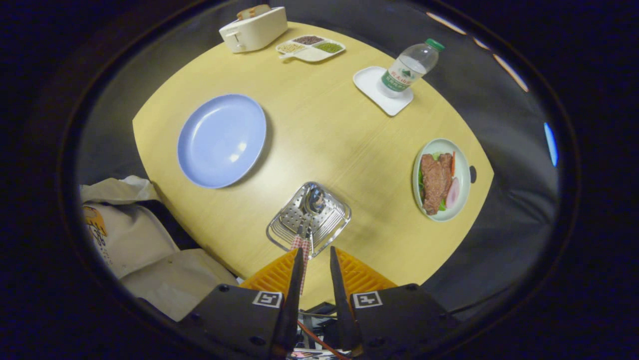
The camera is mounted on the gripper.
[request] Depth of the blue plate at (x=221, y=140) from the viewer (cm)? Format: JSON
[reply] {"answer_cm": 27.6}
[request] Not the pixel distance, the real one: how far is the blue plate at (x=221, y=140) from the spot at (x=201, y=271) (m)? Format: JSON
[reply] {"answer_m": 0.314}
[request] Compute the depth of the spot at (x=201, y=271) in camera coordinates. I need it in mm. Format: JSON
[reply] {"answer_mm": 219}
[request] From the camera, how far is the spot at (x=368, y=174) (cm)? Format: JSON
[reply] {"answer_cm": 30.8}
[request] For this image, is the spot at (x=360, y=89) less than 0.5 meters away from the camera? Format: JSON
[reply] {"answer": true}
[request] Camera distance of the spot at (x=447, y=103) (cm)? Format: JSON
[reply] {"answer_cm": 31.5}
